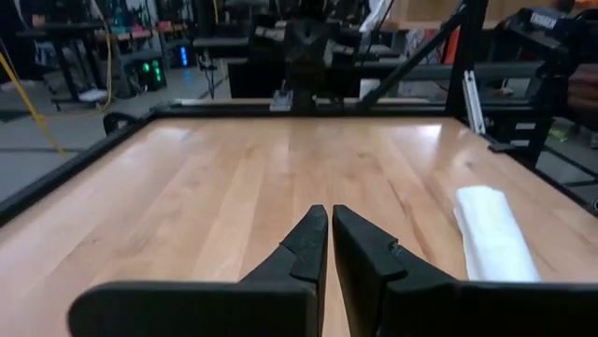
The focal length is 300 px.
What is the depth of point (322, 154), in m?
0.543
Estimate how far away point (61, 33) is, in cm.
377.6
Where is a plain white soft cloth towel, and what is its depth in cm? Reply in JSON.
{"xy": [499, 261], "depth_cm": 26.9}
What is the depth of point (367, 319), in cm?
7.1
